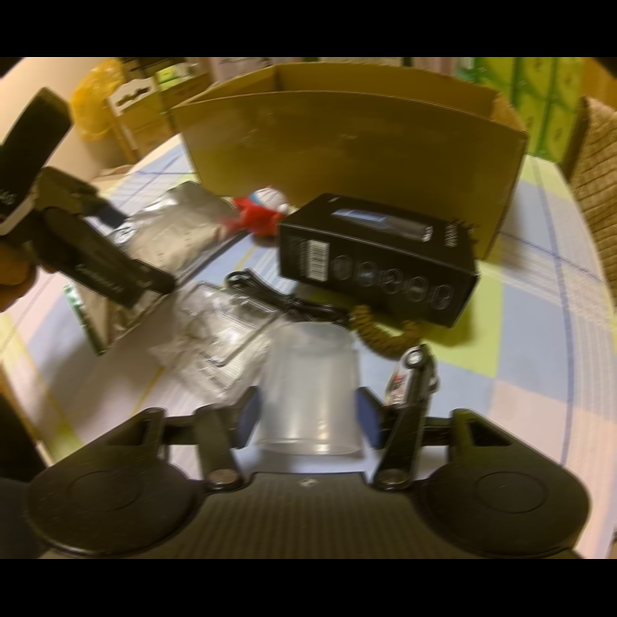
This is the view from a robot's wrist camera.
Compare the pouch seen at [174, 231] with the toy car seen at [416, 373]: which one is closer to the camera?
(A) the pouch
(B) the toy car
B
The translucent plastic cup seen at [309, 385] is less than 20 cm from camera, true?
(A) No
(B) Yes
B
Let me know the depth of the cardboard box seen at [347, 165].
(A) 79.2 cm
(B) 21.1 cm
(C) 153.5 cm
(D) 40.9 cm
B
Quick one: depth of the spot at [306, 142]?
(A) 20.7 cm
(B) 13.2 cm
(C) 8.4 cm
A
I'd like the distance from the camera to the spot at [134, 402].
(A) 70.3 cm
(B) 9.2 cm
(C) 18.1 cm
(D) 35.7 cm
C
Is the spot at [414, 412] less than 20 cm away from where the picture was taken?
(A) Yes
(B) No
A
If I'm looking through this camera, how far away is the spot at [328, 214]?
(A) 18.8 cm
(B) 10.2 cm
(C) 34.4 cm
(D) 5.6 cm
A
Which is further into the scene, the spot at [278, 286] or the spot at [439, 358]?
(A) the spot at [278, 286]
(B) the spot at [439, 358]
A
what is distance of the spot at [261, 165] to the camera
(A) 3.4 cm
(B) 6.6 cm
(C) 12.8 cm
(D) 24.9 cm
D
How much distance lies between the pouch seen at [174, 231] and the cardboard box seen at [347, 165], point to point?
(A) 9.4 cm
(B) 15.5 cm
B
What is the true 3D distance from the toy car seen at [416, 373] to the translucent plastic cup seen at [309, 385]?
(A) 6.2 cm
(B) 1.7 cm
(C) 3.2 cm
A
